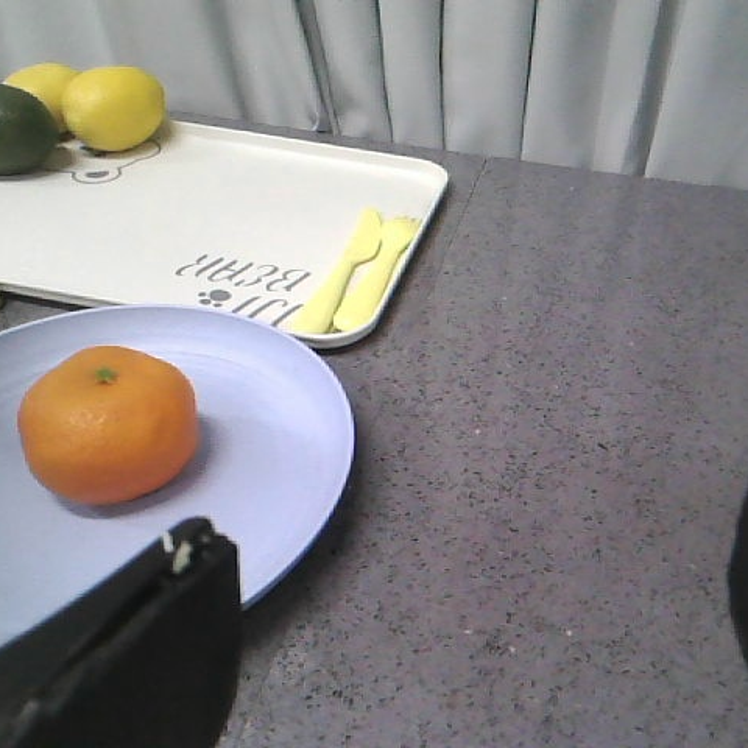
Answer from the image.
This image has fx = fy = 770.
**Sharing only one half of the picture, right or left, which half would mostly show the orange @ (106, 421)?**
left

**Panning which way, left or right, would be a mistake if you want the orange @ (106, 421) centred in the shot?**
right

